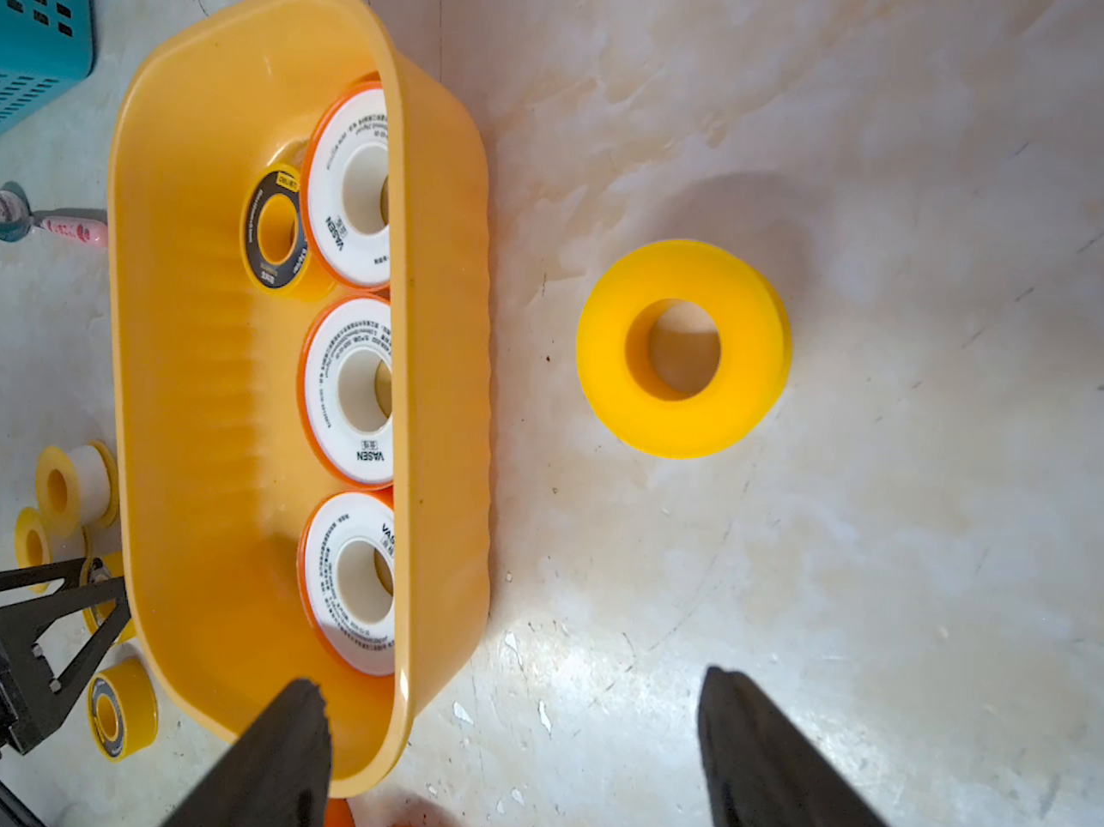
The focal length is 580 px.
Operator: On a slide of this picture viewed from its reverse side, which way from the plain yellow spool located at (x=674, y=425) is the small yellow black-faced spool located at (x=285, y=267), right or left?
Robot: right
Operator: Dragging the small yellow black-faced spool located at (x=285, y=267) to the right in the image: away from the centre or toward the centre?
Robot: toward the centre
